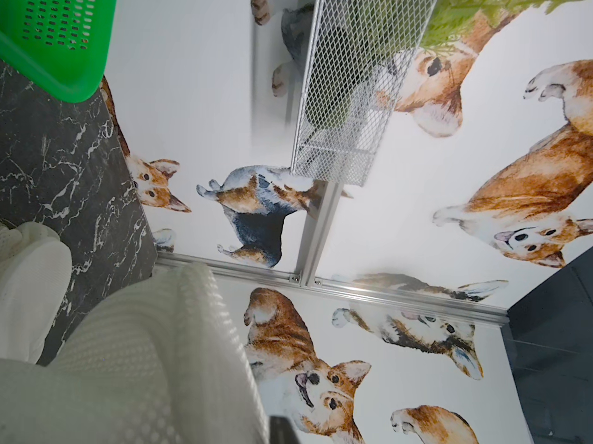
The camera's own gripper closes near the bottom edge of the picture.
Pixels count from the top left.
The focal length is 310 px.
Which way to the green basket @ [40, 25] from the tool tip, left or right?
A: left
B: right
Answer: A
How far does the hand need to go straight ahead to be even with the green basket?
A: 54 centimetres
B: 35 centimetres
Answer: B
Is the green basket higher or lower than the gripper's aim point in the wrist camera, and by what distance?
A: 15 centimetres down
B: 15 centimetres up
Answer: B
